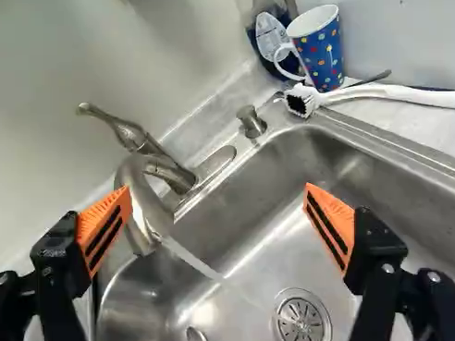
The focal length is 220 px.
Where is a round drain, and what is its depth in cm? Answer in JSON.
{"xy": [301, 322], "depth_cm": 41.3}
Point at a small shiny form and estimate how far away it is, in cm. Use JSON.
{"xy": [197, 340], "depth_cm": 45.4}
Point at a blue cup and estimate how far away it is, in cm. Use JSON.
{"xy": [318, 49], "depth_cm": 38.6}
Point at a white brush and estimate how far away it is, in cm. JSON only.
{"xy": [411, 97], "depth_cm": 33.8}
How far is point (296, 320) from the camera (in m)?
0.419
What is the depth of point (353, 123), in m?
0.378
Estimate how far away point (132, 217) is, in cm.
21.4
